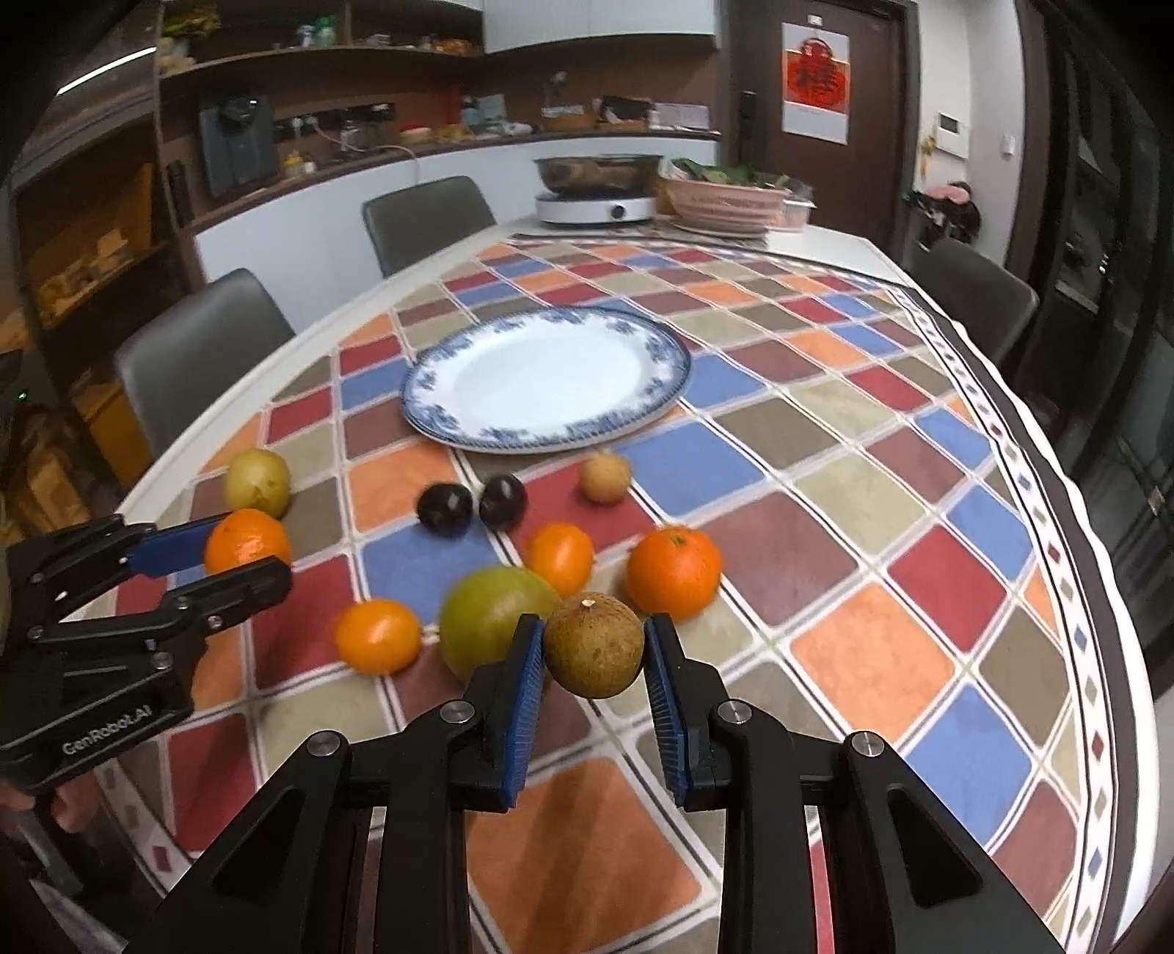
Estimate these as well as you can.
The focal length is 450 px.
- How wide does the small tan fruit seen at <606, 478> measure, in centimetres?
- 2.8 centimetres.
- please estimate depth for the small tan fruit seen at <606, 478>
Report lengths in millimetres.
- 223 millimetres.
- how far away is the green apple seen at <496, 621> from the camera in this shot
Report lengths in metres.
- 0.143 metres.
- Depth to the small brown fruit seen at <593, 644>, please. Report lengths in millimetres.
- 105 millimetres.
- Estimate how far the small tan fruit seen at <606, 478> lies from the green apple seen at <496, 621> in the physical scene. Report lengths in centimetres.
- 10.3 centimetres.
